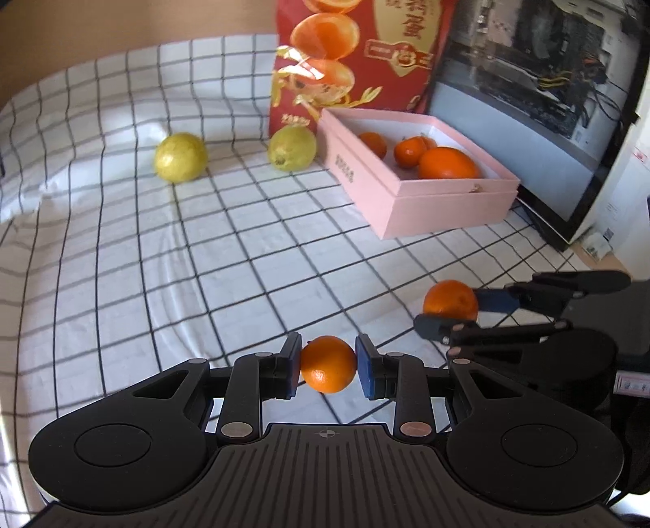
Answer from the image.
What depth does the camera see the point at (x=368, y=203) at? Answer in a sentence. Relative to the camera, the point at (x=368, y=203) sits at a depth of 0.300 metres.
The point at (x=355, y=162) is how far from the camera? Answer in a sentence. Relative to the camera, the point at (x=355, y=162) sits at a depth of 0.306 metres.
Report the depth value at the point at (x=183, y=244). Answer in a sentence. The distance from the camera to the point at (x=183, y=244) is 0.258 metres.
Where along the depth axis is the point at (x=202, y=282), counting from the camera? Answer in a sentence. Relative to the camera, the point at (x=202, y=282) sits at a depth of 0.232 metres.
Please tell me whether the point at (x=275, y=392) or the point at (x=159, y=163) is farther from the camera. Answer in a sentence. Given the point at (x=275, y=392) and the point at (x=159, y=163), the farther one from the lens is the point at (x=159, y=163).
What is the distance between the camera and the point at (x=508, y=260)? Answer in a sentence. The range from the camera to the point at (x=508, y=260) is 0.301 metres.
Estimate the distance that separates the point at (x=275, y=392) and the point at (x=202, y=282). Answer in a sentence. The point at (x=275, y=392) and the point at (x=202, y=282) sit about 0.159 metres from each other.
